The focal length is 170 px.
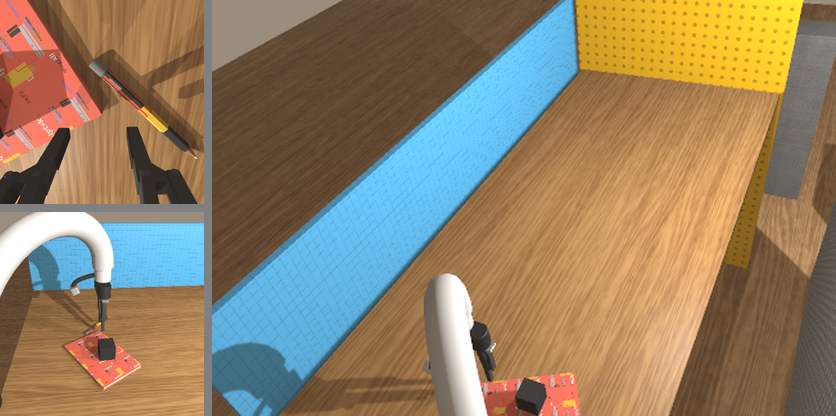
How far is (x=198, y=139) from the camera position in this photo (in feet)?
0.553

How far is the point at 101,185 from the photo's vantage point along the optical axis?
205mm

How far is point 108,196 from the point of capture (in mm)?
211

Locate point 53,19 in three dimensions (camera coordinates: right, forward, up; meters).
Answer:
(-0.039, 0.138, 0.067)

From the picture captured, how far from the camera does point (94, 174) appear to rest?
199 millimetres

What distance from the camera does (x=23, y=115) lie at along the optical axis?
0.539ft

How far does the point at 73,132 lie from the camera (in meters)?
0.179

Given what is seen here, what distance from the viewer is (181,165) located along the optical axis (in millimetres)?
183

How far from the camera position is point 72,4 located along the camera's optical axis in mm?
133

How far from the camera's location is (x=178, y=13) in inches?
5.04
